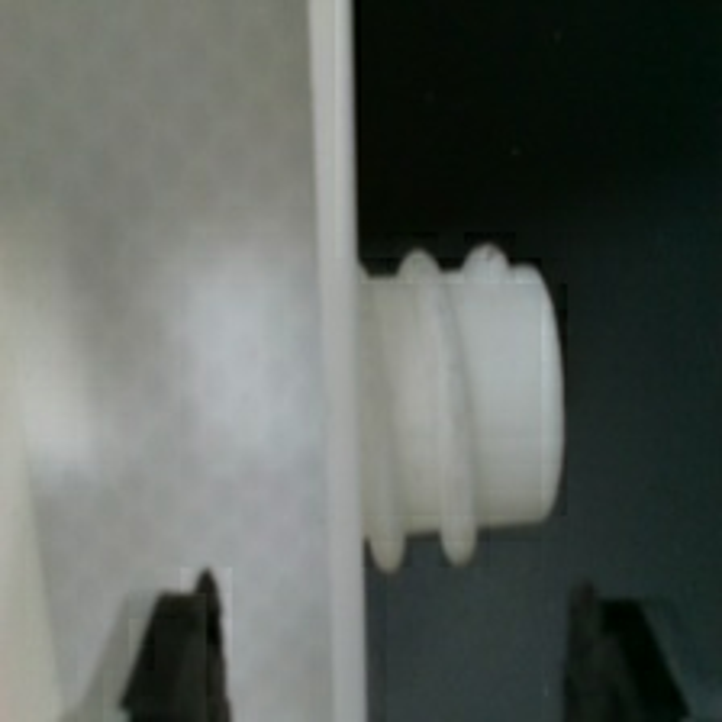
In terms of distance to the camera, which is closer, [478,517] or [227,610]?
[478,517]

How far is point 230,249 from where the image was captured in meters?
0.094

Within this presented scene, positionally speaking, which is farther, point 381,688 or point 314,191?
point 381,688

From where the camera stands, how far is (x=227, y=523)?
4.06 inches

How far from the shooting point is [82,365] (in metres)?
0.095

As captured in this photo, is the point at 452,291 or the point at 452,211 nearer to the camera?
the point at 452,291

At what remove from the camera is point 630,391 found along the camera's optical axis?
0.345 feet

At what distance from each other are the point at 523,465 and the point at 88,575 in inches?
3.38

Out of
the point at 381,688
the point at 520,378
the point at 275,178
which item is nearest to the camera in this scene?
the point at 520,378

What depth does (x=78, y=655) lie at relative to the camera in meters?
0.106

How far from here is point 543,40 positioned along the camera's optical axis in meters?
0.092

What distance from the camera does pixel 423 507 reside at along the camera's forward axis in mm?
68

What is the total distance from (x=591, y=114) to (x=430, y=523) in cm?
5.6

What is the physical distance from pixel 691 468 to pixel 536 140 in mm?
54

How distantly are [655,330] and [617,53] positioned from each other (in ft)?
0.107

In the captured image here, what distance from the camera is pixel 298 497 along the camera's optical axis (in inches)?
4.06

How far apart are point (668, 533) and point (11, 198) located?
0.136 m

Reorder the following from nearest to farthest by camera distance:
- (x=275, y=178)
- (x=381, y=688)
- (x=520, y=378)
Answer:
(x=520, y=378) → (x=275, y=178) → (x=381, y=688)

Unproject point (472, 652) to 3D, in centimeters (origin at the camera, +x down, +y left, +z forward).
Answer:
(3.7, -2.4, 11.4)

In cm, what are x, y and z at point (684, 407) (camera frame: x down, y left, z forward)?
(0.6, -6.7, 10.7)

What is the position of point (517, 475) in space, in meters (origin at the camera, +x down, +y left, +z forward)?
(0.009, -0.020, 0.068)

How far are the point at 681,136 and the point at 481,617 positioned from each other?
67 millimetres

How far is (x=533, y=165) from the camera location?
3.77 inches
